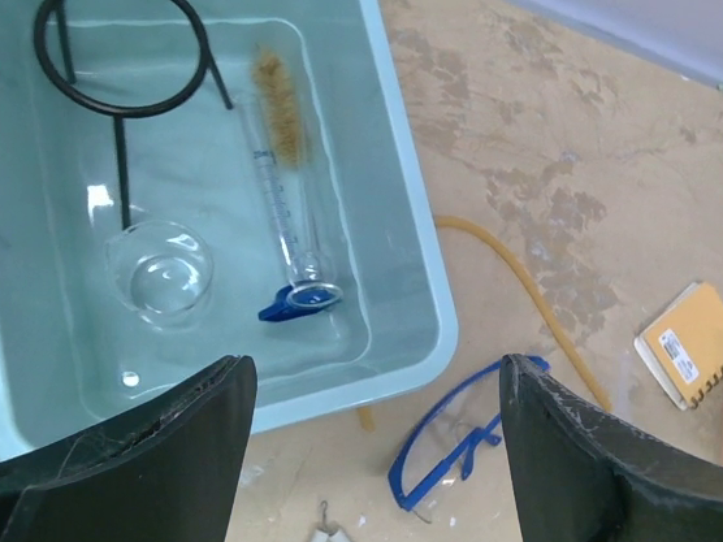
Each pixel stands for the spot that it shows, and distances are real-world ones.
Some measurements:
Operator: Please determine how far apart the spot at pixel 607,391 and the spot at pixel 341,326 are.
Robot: Somewhere around 249 millimetres.
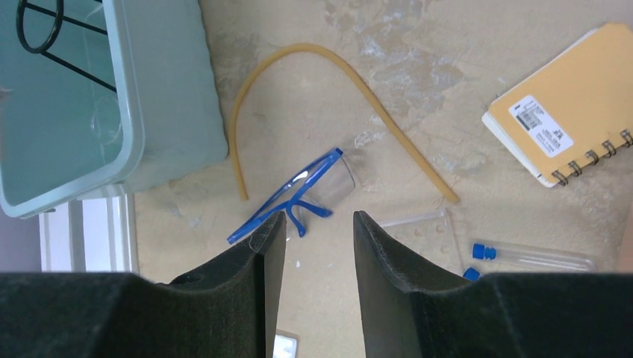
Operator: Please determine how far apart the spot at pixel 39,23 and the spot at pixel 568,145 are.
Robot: Somewhere around 579 millimetres.
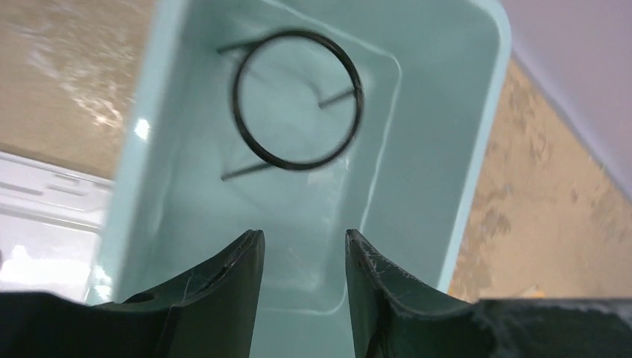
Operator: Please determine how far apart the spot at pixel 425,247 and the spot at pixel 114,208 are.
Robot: Somewhere around 200 millimetres.
